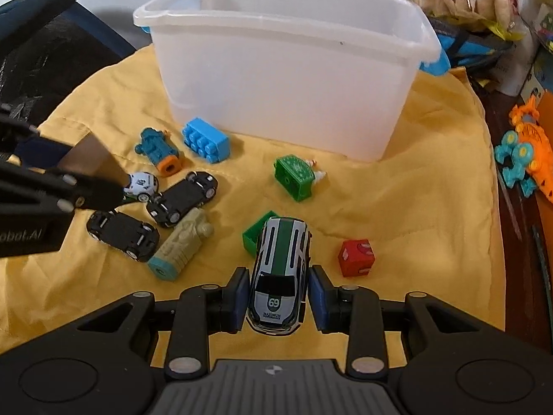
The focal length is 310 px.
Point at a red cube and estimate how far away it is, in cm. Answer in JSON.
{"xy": [356, 258], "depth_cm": 20.8}
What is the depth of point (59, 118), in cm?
33.0
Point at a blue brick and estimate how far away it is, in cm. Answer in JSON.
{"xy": [204, 140], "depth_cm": 27.7}
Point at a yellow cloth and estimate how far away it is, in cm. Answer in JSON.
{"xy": [407, 221], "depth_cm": 23.6}
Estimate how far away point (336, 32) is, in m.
0.196
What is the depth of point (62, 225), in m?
0.089
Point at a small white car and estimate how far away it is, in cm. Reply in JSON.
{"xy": [140, 184], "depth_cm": 25.1}
